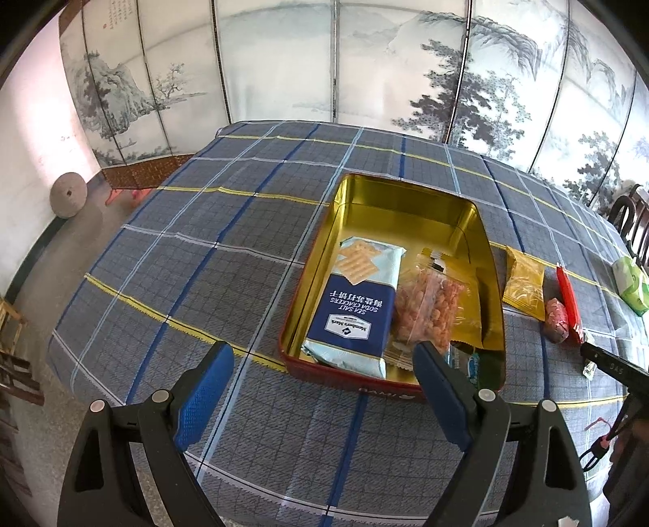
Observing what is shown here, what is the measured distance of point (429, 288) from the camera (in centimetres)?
19.3

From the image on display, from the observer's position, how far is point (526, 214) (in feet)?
1.126

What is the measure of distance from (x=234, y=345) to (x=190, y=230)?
0.189 metres

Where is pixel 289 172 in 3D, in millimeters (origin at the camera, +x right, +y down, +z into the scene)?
(-57, -169, 385)

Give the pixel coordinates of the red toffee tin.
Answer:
[353, 387]

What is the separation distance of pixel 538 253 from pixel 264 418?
16.84 inches

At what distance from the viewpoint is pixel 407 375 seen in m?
0.163

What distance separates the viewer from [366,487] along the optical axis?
0.136m

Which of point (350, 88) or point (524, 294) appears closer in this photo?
point (524, 294)

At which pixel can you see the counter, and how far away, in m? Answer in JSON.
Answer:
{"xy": [202, 251], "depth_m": 0.280}

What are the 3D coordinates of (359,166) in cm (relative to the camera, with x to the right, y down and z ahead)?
(6.1, -18.8, 39.9)

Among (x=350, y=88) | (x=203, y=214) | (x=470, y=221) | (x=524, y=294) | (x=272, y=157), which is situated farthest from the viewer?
(x=350, y=88)

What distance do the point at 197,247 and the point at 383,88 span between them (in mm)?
942

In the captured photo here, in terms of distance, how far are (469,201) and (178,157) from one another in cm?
154.4

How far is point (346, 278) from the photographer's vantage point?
0.193 meters

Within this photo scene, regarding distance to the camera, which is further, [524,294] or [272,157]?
[272,157]

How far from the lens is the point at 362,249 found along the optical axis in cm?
21.2

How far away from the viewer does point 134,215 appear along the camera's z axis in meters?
0.337

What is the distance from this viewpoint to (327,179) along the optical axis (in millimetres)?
370
